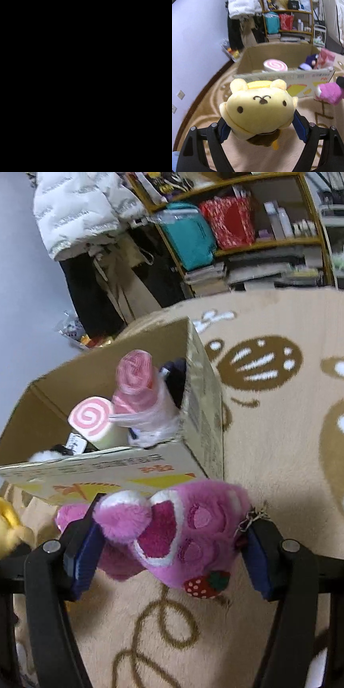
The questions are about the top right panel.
3D distance between the open cardboard box at pixel 290,78 and the yellow plush dog at pixel 258,108:
12cm.
3D distance between the point at 313,90 and the dark plush at pixel 308,63:
8cm.
3D distance between the point at 201,68 and the point at 201,93:
33cm.
3D distance between the point at 281,92 and the point at 257,49:
22cm.
3D distance between the point at 242,39 and the point at 253,109:
117cm.
farther from lens, the open cardboard box at pixel 290,78 or the dark plush at pixel 308,63:
The dark plush.
the yellow plush dog at pixel 258,108 depth (from camera):
7cm.
